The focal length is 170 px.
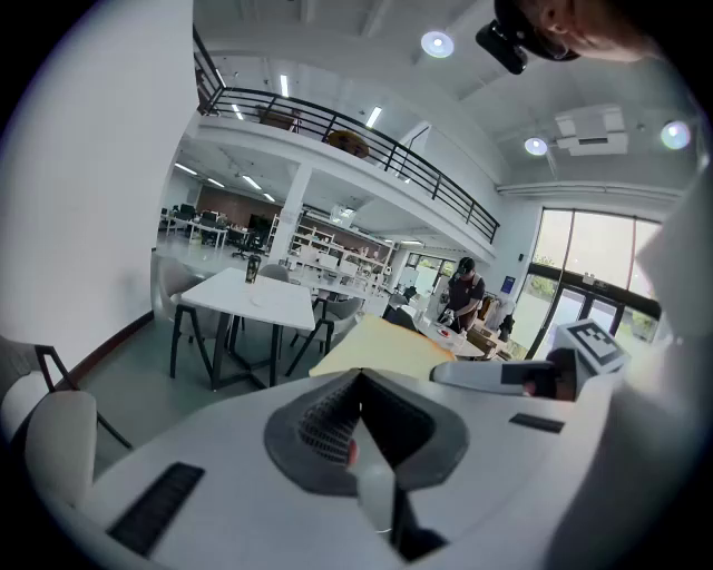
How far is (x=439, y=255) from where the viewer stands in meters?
5.707

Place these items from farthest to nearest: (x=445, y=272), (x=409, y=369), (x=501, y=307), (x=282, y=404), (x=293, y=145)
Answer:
(x=445, y=272) → (x=501, y=307) → (x=293, y=145) → (x=409, y=369) → (x=282, y=404)

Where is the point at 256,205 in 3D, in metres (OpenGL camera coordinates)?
(-3.661, 2.956, -5.335)

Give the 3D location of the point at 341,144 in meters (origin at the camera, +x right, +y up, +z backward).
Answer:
(-0.305, 2.930, -2.872)

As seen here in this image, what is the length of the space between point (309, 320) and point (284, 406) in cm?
88.0

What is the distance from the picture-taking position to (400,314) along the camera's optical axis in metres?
1.652

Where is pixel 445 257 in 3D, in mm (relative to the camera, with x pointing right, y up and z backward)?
(3180, 994, -5578)

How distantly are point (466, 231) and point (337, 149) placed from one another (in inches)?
138.07

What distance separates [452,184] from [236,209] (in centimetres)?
702.5

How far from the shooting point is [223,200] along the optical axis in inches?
192.69

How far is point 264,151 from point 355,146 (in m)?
1.827

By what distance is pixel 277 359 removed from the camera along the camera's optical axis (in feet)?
3.223

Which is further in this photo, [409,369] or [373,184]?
[373,184]

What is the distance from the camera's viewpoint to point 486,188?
380.2cm

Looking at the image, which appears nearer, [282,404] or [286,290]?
[282,404]

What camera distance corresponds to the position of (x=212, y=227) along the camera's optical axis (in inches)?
173.76

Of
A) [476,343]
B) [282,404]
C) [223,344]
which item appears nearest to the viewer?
[282,404]

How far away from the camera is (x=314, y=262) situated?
10.238ft

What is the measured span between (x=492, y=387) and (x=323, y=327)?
1315 millimetres

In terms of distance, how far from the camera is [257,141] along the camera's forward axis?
2.146m

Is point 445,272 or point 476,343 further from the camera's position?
point 445,272

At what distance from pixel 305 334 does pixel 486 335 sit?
3.714 meters

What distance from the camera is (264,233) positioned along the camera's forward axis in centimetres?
567.6
